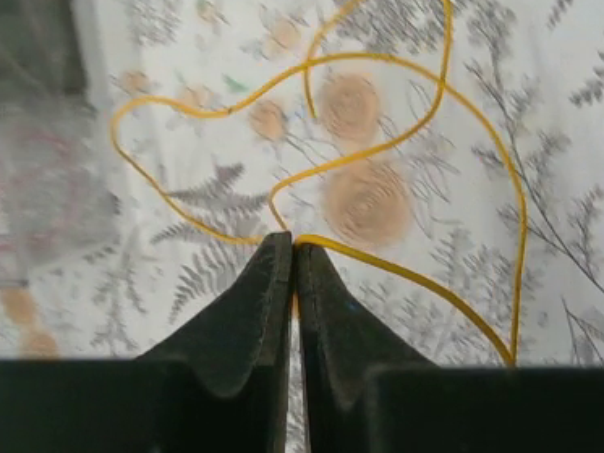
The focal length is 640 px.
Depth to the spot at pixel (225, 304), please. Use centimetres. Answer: 10
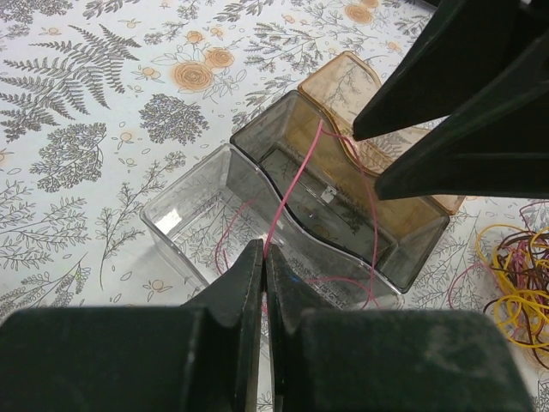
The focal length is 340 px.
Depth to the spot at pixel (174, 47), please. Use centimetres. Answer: 35
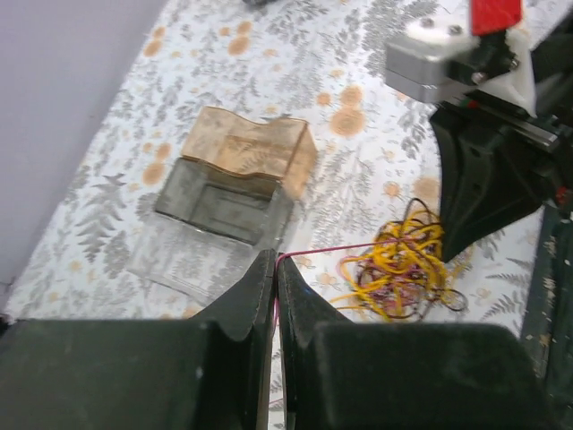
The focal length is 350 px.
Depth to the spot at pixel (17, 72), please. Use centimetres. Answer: 54
